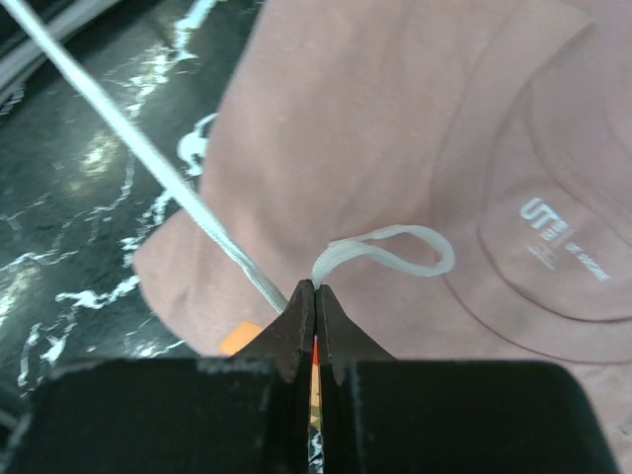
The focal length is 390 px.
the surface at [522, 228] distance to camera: 0.176 m.
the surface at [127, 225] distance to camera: 0.185 m.
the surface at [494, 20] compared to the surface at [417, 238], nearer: The surface at [494, 20].
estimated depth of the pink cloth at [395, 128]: 0.146 m.
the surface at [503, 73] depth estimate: 0.142 m.
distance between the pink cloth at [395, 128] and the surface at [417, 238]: 0.051 m.
